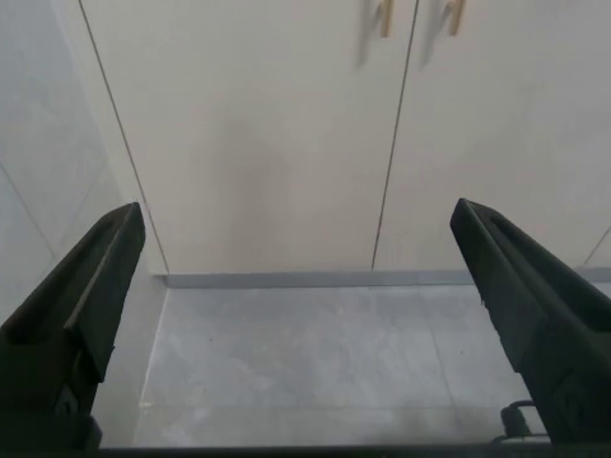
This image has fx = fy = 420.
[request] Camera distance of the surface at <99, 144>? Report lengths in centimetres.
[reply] The surface at <99, 144> sits about 55.9 cm away.
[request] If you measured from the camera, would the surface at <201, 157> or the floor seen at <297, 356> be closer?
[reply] The surface at <201, 157>, it seems.
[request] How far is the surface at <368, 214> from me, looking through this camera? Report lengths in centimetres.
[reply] 68.1 cm.
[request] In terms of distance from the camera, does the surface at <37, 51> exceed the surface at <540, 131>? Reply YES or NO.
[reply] NO.
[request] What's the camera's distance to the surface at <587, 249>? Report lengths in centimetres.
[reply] Roughly 77.6 cm from the viewpoint.
